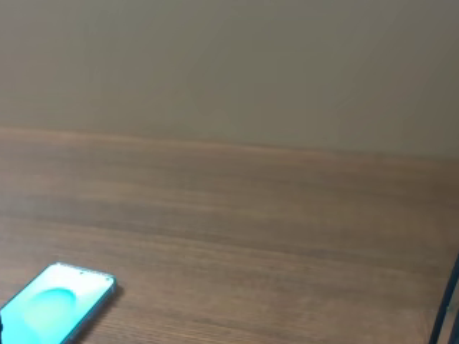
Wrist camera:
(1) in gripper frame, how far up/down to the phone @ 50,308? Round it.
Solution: down by 0.18 meters
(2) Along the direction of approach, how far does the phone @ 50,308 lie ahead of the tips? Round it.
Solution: 0.20 meters
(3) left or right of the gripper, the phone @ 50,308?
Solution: left
